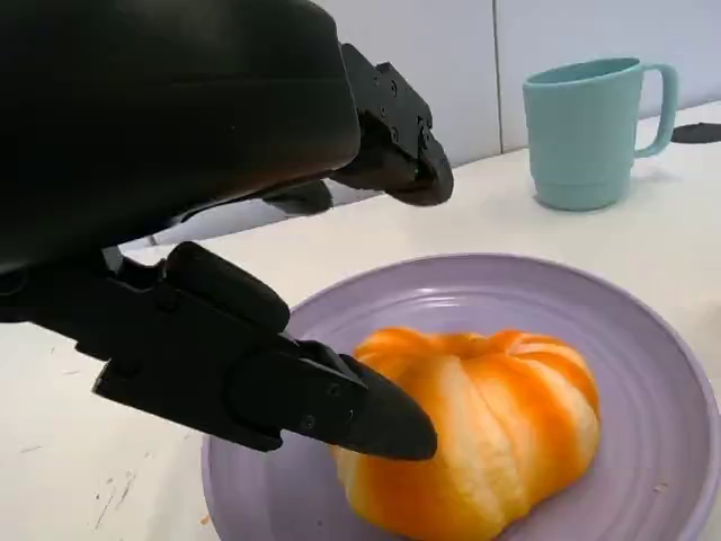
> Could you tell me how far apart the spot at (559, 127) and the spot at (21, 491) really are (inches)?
Just about 15 inches.
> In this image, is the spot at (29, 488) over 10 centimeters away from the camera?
yes
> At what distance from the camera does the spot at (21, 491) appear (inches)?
It's roughly 9 inches from the lens.
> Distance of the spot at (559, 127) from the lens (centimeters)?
The spot at (559, 127) sits about 31 centimeters away.
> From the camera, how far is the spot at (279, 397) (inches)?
Roughly 4 inches from the viewpoint.
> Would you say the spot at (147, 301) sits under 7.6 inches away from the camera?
yes
